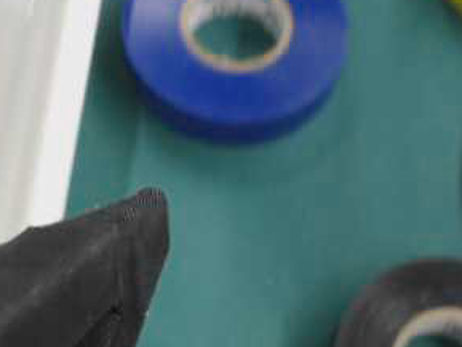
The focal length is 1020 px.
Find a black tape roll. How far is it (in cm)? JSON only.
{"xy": [459, 301], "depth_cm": 30.5}
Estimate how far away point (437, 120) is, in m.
0.35
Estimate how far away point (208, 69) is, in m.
0.33
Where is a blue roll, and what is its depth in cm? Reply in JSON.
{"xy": [218, 98], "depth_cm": 32.3}
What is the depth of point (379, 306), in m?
0.30
